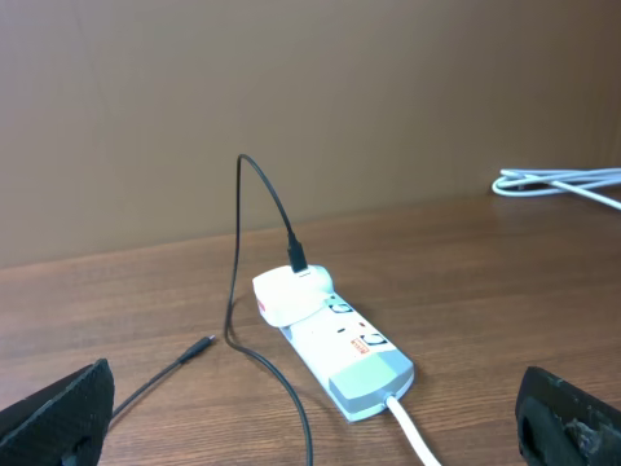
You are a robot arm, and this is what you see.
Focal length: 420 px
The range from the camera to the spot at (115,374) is 38.7 cm.
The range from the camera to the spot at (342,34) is 53.6 cm.
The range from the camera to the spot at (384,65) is 55.6 cm.
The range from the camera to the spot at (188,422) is 32.5 cm.
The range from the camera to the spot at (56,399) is 7.5 cm.
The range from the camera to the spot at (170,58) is 53.5 cm.
